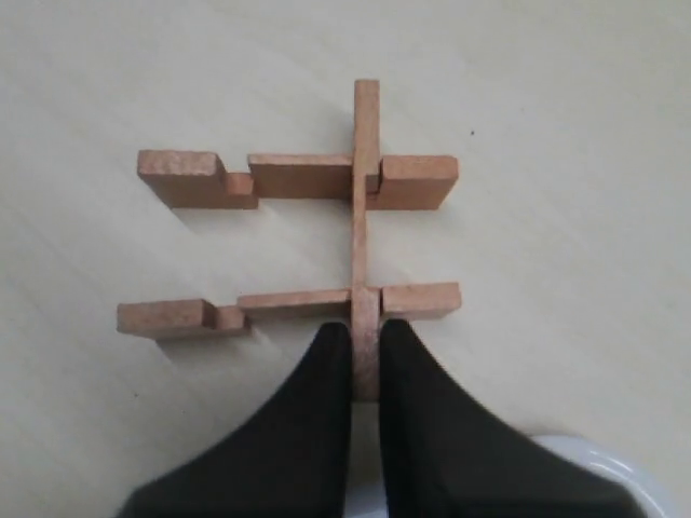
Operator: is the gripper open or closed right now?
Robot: closed on a wooden piece
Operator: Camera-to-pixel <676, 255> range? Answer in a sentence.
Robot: Seen from the camera, pixel <676, 255> lies at a depth of 0.149 meters.
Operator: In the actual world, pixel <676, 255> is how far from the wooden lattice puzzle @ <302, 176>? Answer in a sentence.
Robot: In the real scene, pixel <676, 255> and the wooden lattice puzzle @ <302, 176> are separated by 0.106 meters, point to point.
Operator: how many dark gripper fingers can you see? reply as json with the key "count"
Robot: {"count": 2}
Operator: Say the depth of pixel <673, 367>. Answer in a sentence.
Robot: The photo places pixel <673, 367> at a depth of 0.141 meters.
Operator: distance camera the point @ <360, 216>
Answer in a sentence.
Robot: The camera depth at the point @ <360, 216> is 0.122 meters.
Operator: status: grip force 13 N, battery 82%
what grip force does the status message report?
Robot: the grip force is 13 N.
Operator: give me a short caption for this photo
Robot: small wooden pieces on a pale surface
